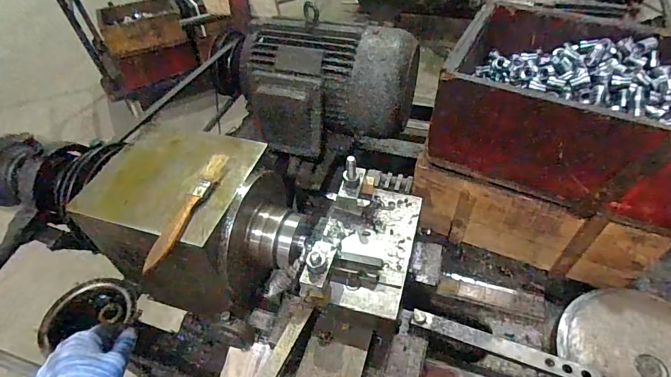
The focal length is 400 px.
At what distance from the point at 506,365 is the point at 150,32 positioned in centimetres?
220.0

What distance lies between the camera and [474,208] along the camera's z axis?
0.64m

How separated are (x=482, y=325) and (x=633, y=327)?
0.543 feet

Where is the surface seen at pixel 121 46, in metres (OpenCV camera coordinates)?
(-1.076, -0.717, 1.994)

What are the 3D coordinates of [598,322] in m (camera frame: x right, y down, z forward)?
(0.307, 0.157, 0.463)

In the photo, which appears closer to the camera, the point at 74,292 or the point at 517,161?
the point at 517,161

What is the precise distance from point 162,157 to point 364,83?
0.34m

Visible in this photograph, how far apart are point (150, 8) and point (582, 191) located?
2163 mm

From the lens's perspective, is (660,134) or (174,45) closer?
(660,134)

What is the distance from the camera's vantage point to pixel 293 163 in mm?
733

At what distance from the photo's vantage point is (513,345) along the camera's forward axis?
0.44 meters

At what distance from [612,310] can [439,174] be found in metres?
0.28

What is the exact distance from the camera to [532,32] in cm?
62.7

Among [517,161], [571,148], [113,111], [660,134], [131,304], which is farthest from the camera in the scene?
[113,111]

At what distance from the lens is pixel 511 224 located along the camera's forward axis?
626 millimetres

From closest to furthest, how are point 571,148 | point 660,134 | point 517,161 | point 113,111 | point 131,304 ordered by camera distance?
point 660,134, point 571,148, point 517,161, point 131,304, point 113,111

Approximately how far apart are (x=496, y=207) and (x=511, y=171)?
0.07 meters

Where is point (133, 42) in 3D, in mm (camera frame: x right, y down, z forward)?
(-1029, -748, 2021)

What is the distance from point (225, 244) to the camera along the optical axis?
1.361 ft

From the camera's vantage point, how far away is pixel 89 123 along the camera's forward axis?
2296 mm

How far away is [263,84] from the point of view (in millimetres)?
643

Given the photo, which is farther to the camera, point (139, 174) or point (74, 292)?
point (74, 292)

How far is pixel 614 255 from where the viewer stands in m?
0.57
